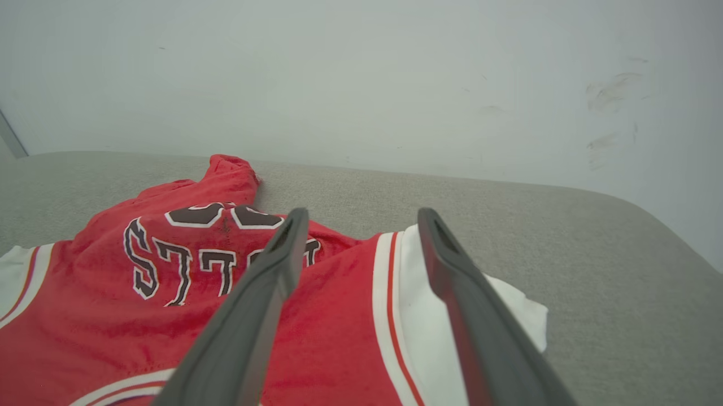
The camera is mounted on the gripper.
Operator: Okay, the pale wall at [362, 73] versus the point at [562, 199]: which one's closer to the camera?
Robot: It looks like the point at [562, 199] is nearer.
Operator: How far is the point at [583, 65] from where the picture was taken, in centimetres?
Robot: It's roughly 44.1 centimetres from the lens.
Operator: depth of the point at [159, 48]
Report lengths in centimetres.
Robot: I'd estimate 54.4 centimetres.
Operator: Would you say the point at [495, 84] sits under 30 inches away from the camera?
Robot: Yes.
